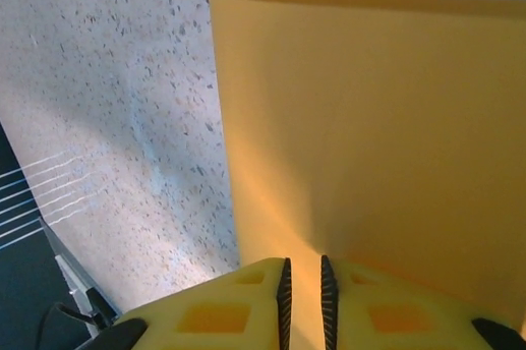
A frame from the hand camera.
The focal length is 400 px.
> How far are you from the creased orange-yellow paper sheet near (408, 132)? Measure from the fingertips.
4.2 centimetres
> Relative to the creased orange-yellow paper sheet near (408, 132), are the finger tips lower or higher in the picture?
lower
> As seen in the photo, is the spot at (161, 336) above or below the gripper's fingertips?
below
